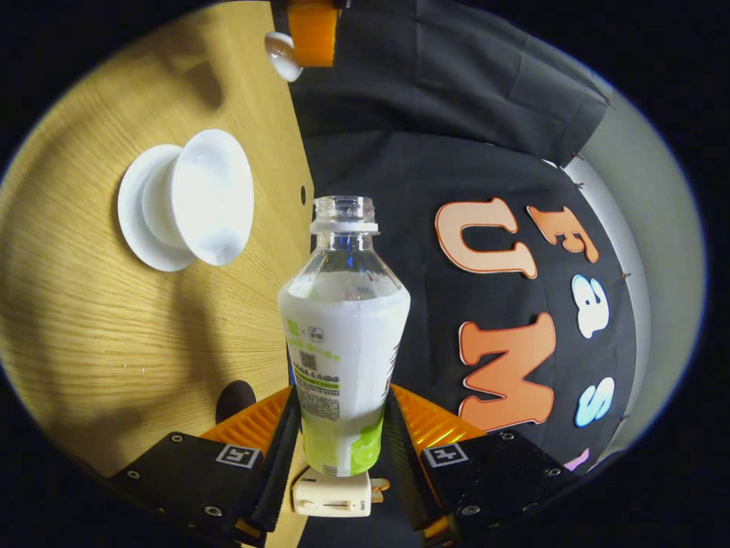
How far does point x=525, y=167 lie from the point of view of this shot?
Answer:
The camera is 811 mm from point x=525, y=167.
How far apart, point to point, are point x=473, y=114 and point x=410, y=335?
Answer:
roughly 928 mm
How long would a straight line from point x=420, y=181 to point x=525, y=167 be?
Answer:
Estimated: 576 mm.
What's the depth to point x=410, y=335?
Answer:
It's roughly 561 mm from the lens.
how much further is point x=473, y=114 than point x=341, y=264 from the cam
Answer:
I'd say 580 mm.
